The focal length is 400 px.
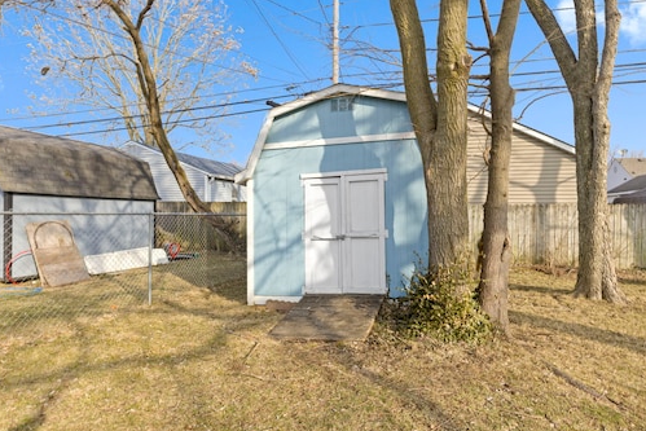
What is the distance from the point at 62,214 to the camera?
6.73 metres

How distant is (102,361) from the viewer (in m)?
4.61

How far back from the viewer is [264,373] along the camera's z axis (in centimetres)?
410

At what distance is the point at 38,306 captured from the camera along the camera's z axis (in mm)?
7466

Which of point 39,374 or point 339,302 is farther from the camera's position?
point 339,302

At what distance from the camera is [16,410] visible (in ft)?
11.7

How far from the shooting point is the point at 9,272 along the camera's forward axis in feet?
31.2

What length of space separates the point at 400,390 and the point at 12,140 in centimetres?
1096

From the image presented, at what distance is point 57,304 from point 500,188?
301 inches

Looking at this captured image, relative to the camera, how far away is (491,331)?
4520mm

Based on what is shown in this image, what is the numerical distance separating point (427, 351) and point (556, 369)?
1262 millimetres

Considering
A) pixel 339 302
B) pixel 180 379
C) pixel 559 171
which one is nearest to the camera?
pixel 180 379

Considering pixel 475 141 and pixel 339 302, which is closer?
pixel 339 302

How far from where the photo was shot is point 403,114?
20.1 feet

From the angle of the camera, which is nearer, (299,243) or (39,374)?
(39,374)

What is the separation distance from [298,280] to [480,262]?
10.3ft

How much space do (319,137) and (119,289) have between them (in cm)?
565

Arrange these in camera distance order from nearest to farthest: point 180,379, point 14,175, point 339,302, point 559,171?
point 180,379 → point 339,302 → point 14,175 → point 559,171

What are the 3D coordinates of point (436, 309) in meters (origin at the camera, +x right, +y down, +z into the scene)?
(1.35, 1.11, 4.59)

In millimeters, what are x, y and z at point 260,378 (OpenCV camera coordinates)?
(-590, 1590, 3983)

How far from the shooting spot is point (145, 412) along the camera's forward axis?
3400 mm

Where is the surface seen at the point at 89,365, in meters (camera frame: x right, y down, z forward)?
(-2.45, 1.60, 4.51)

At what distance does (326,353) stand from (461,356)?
1482 millimetres
